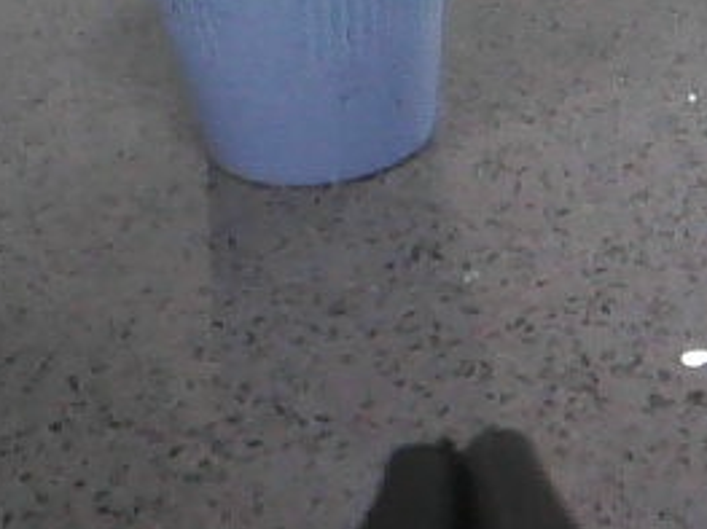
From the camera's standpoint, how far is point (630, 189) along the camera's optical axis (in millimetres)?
283

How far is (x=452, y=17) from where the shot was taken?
378mm

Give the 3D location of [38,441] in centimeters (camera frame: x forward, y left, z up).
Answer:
(23.5, 5.4, -3.0)

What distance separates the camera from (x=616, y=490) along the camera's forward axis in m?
0.207

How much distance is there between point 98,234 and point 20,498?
8.2 cm

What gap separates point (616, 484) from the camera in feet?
0.682

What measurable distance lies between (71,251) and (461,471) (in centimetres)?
19.4

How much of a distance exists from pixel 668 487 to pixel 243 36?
0.132 metres

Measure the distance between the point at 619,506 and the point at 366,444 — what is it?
0.044 metres

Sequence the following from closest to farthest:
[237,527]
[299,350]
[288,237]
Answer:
[237,527] → [299,350] → [288,237]

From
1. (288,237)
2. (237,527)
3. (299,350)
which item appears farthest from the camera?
(288,237)

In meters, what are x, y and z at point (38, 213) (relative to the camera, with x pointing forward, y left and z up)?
(0.303, 0.070, 0.012)

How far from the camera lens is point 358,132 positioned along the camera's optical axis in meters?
0.292

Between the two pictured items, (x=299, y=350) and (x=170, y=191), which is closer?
(x=299, y=350)

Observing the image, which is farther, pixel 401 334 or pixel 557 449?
pixel 401 334

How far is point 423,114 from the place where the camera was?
0.303 metres

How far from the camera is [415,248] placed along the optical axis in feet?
0.895

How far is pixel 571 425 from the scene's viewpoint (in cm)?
22.1

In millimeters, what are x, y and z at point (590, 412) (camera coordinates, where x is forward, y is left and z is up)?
(224, -40, -25)

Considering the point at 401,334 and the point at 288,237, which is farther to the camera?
the point at 288,237

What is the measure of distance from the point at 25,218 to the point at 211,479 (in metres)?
0.106

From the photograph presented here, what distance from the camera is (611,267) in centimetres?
25.9
